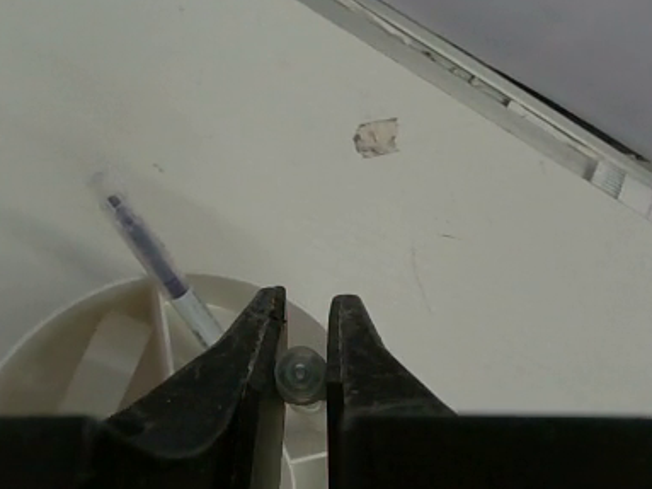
| range to the cup at column 77, row 338 | 24.0 cm. |
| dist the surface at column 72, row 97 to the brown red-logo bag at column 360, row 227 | Not visible. |
